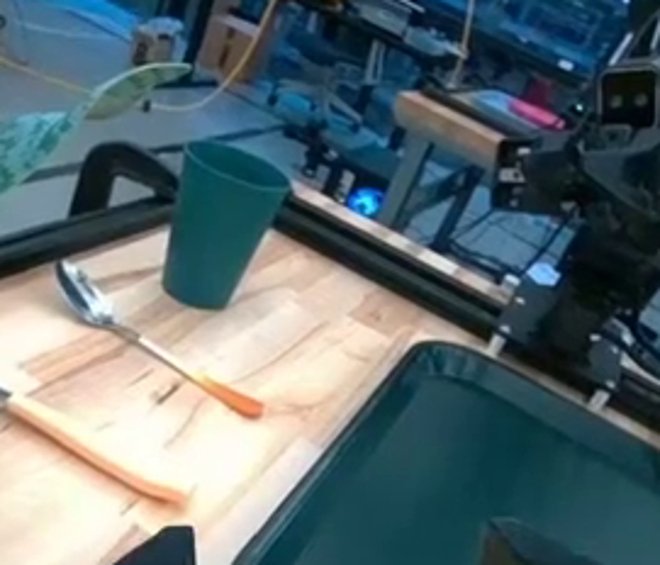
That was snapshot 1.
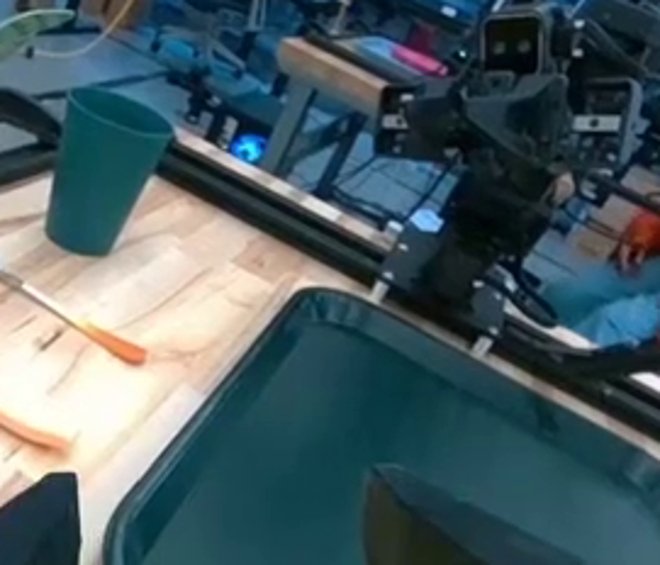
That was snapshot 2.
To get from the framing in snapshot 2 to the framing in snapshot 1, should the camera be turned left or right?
left
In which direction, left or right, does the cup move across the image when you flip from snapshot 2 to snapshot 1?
right
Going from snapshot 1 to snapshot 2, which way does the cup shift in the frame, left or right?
left
